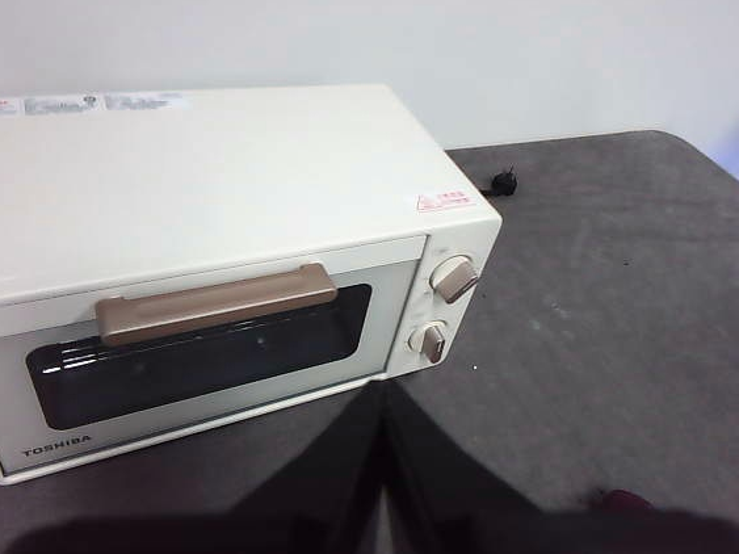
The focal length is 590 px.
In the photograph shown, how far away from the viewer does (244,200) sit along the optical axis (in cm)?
39.3

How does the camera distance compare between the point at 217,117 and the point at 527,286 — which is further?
the point at 527,286

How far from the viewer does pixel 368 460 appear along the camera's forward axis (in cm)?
10.0

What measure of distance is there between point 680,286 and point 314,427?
514 mm

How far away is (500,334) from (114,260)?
419 millimetres

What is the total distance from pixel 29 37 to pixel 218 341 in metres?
0.393

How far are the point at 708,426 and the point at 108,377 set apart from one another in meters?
0.554

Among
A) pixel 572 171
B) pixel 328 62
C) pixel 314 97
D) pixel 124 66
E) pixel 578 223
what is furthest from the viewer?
pixel 572 171

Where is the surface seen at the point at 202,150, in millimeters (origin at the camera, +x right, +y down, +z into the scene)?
(-118, -90, 427)

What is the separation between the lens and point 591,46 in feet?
2.865

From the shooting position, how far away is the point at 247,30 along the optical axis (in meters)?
0.657

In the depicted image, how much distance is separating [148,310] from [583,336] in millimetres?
485

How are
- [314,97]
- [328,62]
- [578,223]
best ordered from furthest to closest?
[578,223]
[328,62]
[314,97]

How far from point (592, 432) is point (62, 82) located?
63.3 cm

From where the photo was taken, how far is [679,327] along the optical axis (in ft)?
2.275

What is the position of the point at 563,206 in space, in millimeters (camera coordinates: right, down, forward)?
(275, -100, 841)

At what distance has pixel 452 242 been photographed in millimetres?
428

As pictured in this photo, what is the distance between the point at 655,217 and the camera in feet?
2.821

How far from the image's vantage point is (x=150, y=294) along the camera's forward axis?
1.111 feet

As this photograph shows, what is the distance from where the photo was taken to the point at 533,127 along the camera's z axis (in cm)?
95.2

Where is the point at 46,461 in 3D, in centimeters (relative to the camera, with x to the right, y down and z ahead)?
(-22.0, 12.6, 41.3)

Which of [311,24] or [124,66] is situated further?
[311,24]
